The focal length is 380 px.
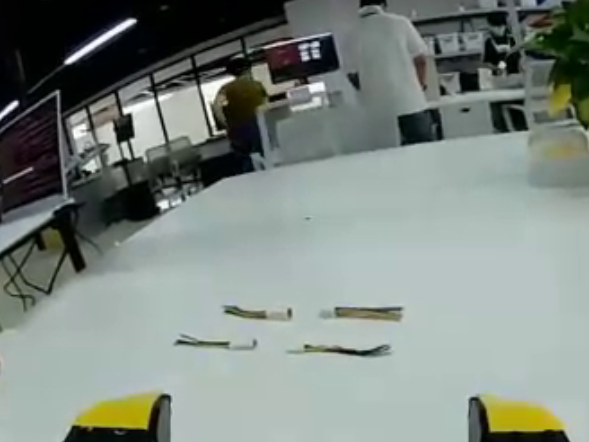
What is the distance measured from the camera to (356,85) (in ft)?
8.527

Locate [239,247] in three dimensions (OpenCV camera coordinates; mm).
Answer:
(-91, 43, 630)

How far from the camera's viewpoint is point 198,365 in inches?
13.36

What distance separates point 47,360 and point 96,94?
6.520 meters

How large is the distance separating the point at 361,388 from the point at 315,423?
4.5 cm

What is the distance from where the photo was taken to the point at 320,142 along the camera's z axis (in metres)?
1.316

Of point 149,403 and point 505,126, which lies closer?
point 149,403

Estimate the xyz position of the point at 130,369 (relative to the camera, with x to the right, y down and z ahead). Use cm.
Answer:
(-17.6, 15.5, 35.4)

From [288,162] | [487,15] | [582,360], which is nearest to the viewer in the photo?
[582,360]

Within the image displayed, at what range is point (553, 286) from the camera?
300mm

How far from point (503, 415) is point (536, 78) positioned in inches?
119.39

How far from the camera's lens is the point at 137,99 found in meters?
5.819

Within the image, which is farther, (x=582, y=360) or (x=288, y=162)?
(x=288, y=162)

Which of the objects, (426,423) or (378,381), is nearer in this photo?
(426,423)

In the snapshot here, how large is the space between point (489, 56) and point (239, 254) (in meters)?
4.378

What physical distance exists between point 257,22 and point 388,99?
4.192 metres

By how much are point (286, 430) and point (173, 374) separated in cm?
14.4

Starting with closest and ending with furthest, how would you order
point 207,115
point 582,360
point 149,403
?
point 149,403 → point 582,360 → point 207,115

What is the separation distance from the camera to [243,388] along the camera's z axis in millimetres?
294

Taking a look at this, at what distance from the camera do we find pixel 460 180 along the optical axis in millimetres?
691

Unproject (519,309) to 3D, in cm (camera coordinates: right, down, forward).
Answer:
(20.0, 7.8, 28.8)

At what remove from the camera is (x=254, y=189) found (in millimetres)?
1058

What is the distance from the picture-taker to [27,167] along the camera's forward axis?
73.6cm
